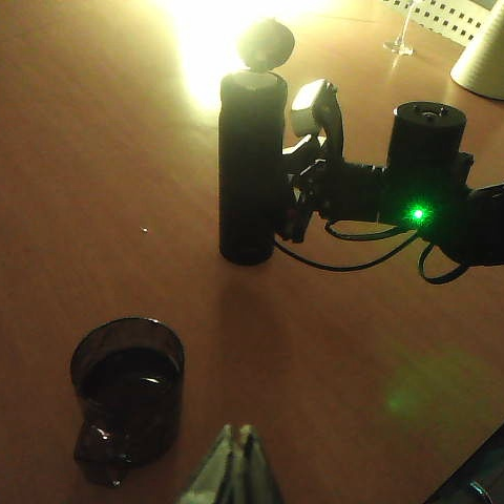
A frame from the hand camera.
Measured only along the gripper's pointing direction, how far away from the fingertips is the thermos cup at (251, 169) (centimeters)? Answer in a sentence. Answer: In the gripper's forward direction, the gap from the tips to the thermos cup at (251, 169) measures 38.1 cm.
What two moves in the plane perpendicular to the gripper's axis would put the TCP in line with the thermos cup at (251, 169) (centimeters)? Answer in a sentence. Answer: To line the gripper up with the thermos cup at (251, 169) in its own frame, it should move 2.5 cm to the left and 7.4 cm down.
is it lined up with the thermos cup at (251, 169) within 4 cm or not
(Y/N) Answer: N
